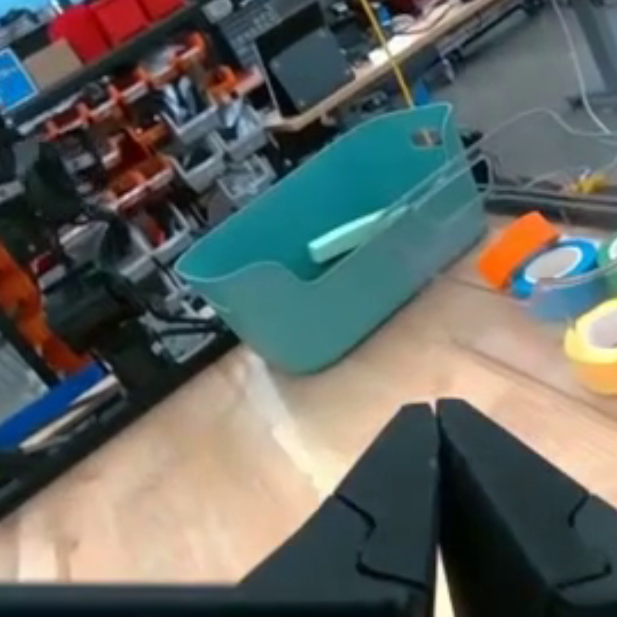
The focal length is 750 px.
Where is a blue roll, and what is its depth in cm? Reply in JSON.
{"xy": [556, 301], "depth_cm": 51.3}
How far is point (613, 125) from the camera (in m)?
3.196
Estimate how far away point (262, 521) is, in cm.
50.4
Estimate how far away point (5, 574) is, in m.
0.635
